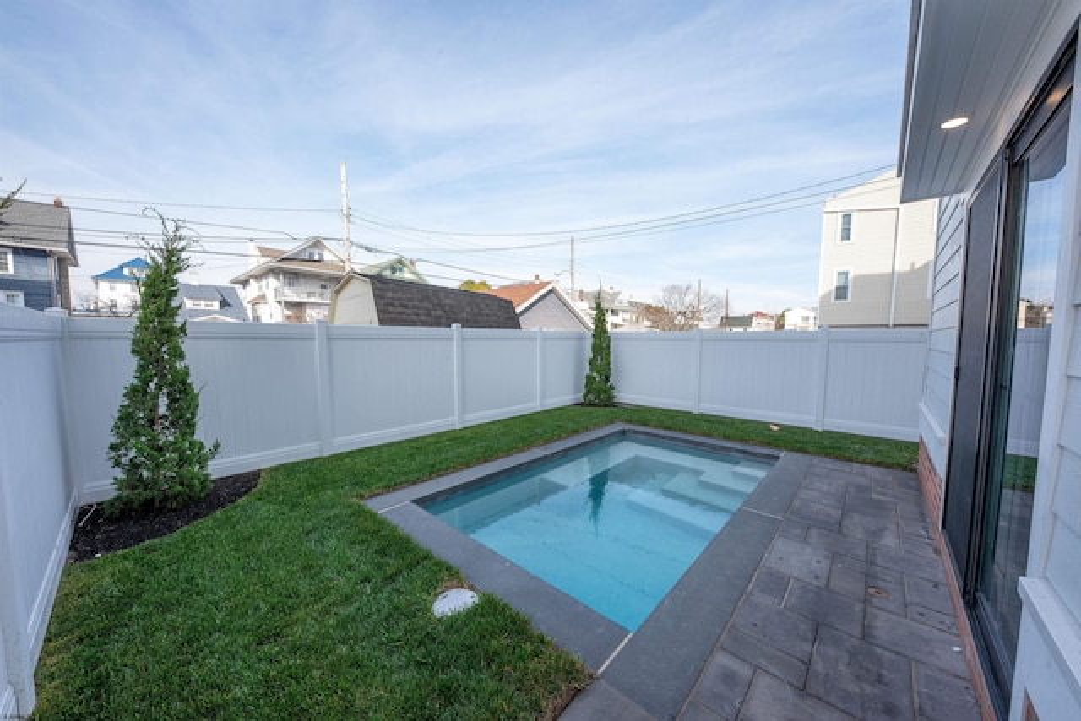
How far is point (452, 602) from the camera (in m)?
2.377
